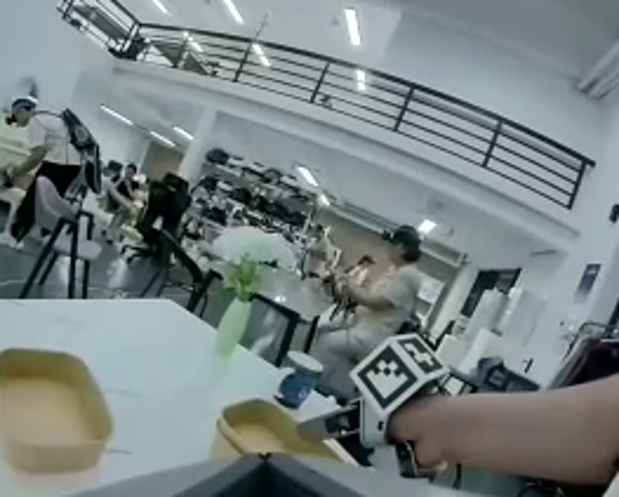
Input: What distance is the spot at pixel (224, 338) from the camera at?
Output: Looks like 73.5 cm.
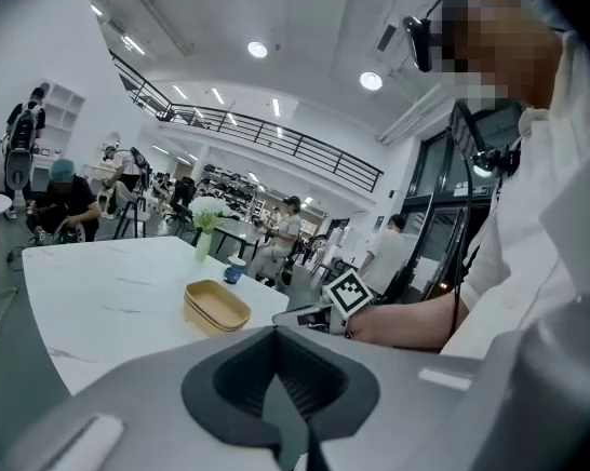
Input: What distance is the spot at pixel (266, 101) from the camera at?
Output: Looks like 420.6 cm.
